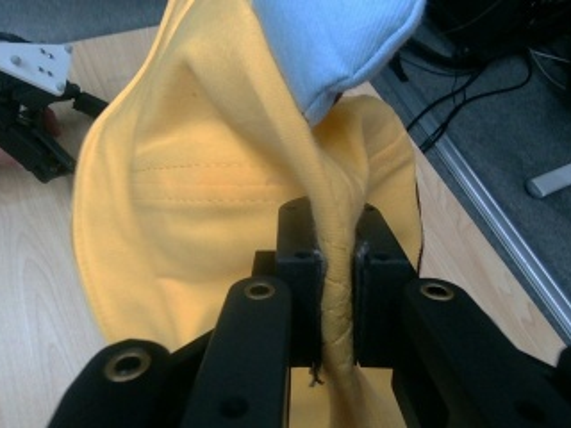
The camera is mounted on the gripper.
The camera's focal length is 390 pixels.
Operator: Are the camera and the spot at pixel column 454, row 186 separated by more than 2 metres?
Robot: No
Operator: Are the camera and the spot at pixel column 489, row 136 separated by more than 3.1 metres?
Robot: No
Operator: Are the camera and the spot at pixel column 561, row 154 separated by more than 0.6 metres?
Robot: Yes
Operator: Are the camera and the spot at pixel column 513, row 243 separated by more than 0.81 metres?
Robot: Yes
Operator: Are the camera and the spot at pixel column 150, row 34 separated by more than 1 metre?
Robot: No
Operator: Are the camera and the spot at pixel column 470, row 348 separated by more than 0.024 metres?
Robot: Yes
